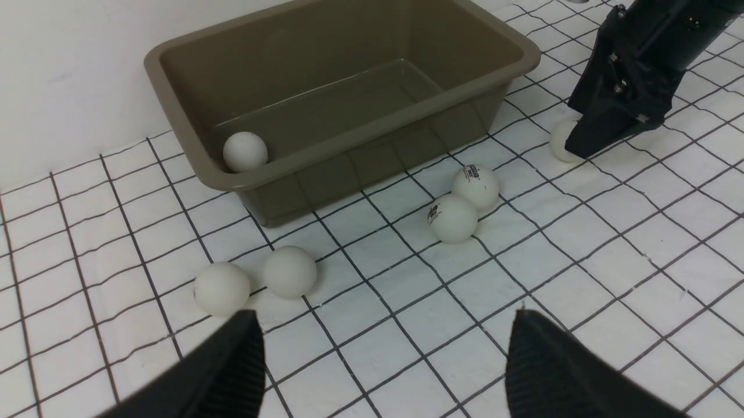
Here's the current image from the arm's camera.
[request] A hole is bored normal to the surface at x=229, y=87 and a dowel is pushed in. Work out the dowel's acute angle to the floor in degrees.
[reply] 9
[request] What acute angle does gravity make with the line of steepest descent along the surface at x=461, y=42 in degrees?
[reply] 10
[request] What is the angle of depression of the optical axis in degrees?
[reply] 48
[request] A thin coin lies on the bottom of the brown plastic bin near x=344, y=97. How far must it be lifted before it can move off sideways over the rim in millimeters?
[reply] 86
